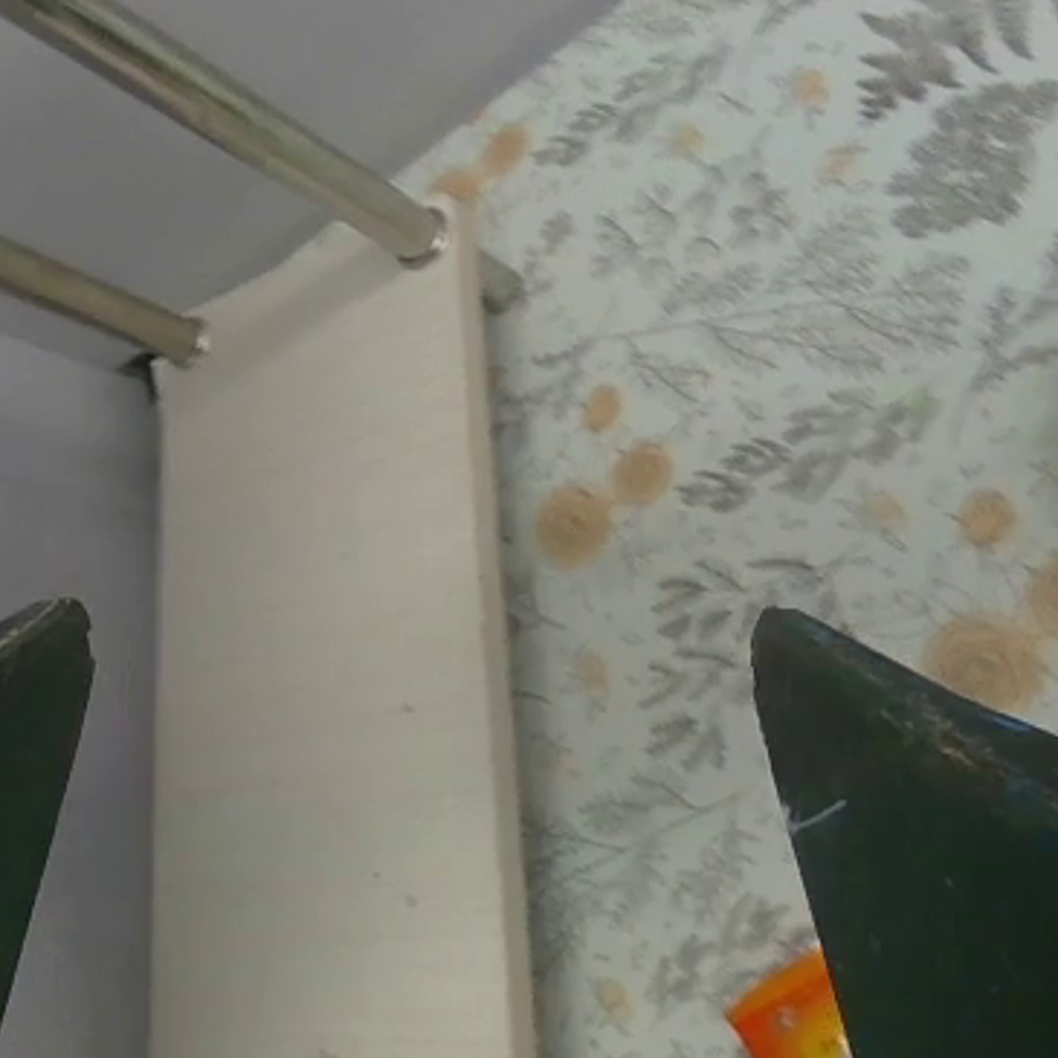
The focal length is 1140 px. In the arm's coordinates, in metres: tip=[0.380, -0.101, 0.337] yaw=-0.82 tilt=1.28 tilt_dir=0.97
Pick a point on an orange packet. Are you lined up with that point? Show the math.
Orange packet: at (789, 1024)
Where the gripper would land if lowered vertically: (957, 786)
Error right in the image ≈ -0.061 m
Error up in the image ≈ -0.079 m
Image right, in the arm's axes = (cos(yaw), sin(yaw)) = (cos(-0.82), sin(-0.82)) = (0.682, -0.731)
Image up, in the arm's axes = (-sin(yaw), cos(yaw)) = (0.731, 0.682)
Move = error right × image right + error up × image up = -0.061 × (0.682, -0.731) + (-0.079) × (0.731, 0.682) = (-0.099, -0.009) m
New position = tip + move = (0.380, -0.101) + (-0.099, -0.009) = (0.281, -0.110) m
Length of the move = √((-0.099)² + (-0.009)²) = 0.099 m
Lined up (within 0.02 m)? 0.099 ≥ 0.02, so no
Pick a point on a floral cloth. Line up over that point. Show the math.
Floral cloth: at (821, 204)
Where the gripper would land if lowered vertically: (957, 786)
Error right in the image ≈ -0.022 m
Error up in the image ≈ 0.238 m
Image right, in the arm's axes = (cos(yaw), sin(yaw)) = (cos(-0.82), sin(-0.82)) = (0.682, -0.731)
Image up, in the arm's axes = (-sin(yaw), cos(yaw)) = (0.731, 0.682)
Move = error right × image right + error up × image up = -0.022 × (0.682, -0.731) + 0.238 × (0.731, 0.682) = (0.159, 0.178) m
New position = tip + move = (0.380, -0.101) + (0.159, 0.178) = (0.539, 0.077) m
Length of the move = √(0.159² + 0.178²) = 0.239 m
Lined up before the move (within 0.02 m)? 0.239 ≥ 0.02, so no
